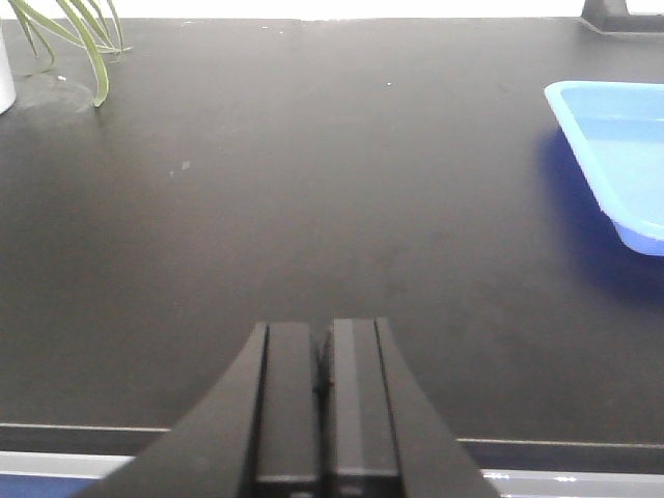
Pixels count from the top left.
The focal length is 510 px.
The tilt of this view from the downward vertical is 51°.
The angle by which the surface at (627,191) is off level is 2°.
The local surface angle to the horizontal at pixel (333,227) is 0°.
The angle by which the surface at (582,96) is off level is 81°.
